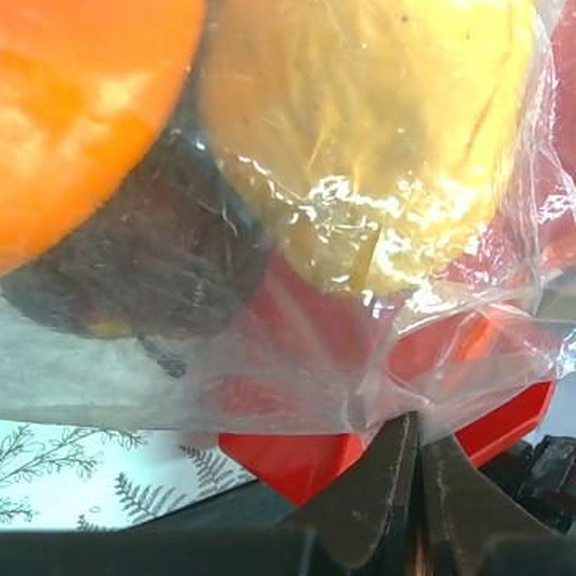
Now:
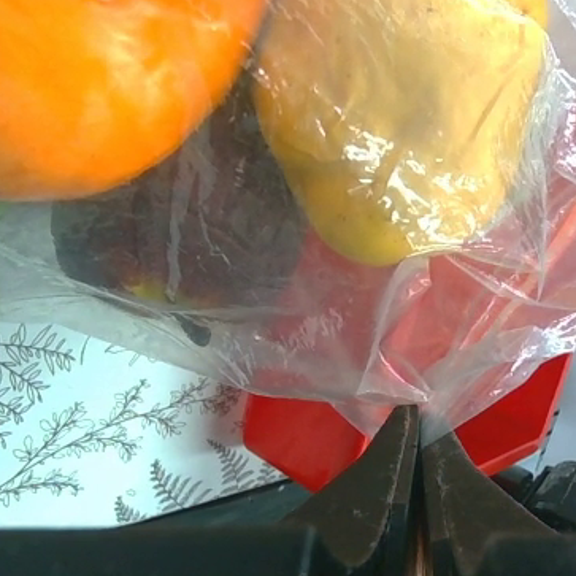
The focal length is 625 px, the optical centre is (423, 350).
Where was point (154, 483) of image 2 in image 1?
[121, 496]
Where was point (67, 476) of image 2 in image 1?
[17, 503]
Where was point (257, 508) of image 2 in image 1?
[239, 506]
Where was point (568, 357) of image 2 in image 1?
hidden
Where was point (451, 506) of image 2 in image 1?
on the gripper
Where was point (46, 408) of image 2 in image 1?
out of view
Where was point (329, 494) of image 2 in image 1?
on the gripper
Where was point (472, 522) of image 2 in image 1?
on the gripper
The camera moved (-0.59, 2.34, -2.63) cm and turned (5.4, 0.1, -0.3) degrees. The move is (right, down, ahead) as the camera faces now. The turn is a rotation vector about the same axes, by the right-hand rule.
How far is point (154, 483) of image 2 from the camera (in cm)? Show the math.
Match in image 1: (121, 496)
Lens distortion: small
With the camera's turn undone = (121, 496) rotated by (-5.4, -0.1, 0.3) degrees = (111, 558)
Parallax in y = 558 - 483 = 75 px
Pixels from centre = 558 - 350 = 208 px
Depth = (focal length * move down - pixels from centre * move ahead) / parallax = (625 * 2.34 - 208 * (-2.63)) / 75 = (1462.5 - (-547.04)) / 75 = 2009.54 / 75 = 26.8 cm
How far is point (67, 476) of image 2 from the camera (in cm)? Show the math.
Match in image 1: (17, 503)
Lens distortion: too large to triangulate
Estimated depth ~ 22.6 cm
